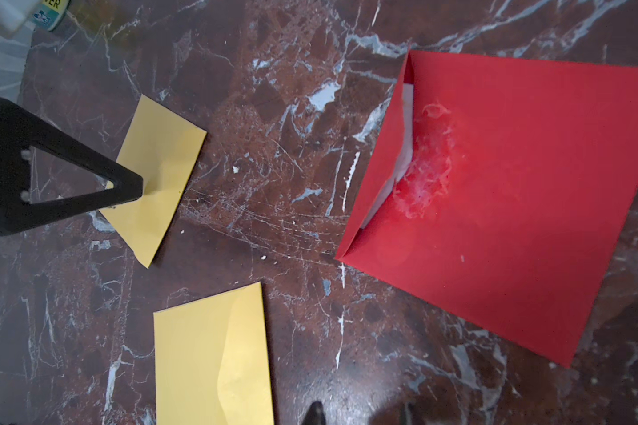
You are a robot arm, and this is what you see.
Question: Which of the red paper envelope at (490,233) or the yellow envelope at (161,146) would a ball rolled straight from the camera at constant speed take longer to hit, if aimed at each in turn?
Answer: the yellow envelope

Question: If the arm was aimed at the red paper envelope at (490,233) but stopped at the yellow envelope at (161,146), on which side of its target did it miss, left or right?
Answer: left

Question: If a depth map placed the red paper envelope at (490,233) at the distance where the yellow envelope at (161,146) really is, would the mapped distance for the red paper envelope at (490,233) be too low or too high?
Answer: too high

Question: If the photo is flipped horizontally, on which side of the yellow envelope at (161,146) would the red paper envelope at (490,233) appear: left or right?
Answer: left

